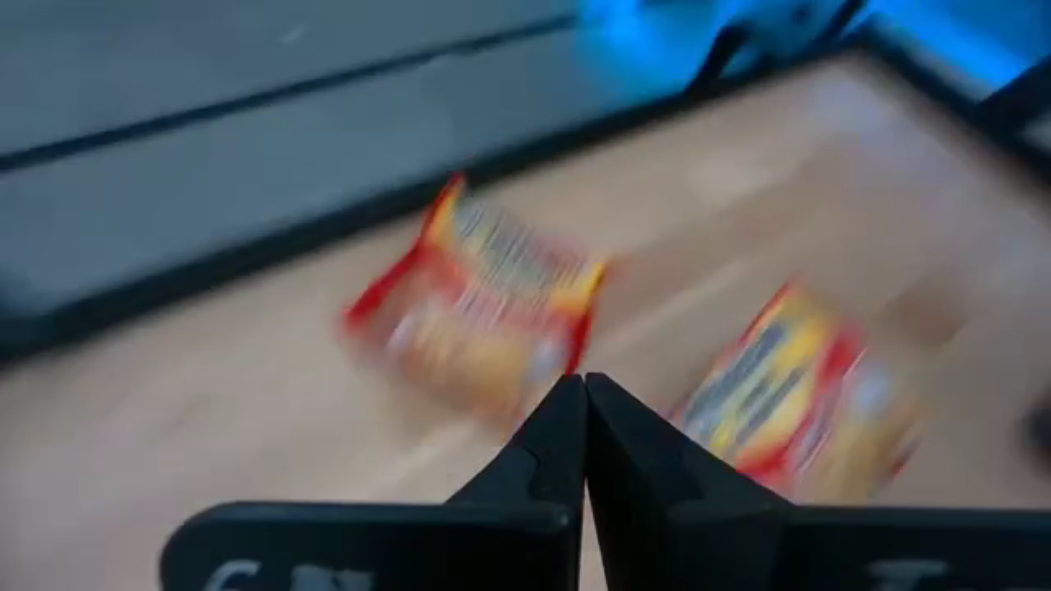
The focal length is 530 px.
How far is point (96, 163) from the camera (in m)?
1.360
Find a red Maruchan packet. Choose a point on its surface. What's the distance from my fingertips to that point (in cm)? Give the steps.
Where the fingertips would meet: at (579, 393), depth ≈ 11.0 cm
Red Maruchan packet: at (472, 314), depth ≈ 29.6 cm
Ahead = object depth - fingertip depth = 29.6 - 11.0 = 18.6 cm
Right of the fingertips ≈ -4.3 cm
Down from the fingertips ≈ -1.1 cm
Total distance = √(ahead² + right² + down²) = √(18.6² + (-4.3)² + (-1.1)²) = 19.1 cm
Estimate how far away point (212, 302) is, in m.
0.318
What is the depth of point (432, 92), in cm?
175.2
